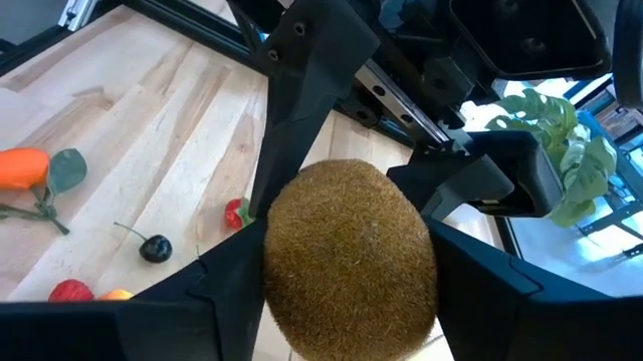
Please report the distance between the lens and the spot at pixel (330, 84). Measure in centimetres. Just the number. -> 11.8
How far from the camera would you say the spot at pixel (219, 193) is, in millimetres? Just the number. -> 369
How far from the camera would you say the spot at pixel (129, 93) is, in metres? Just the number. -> 0.396
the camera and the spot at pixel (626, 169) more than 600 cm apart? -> no
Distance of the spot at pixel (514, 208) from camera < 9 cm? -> no
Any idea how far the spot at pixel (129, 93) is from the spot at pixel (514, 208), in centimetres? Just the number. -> 42.1
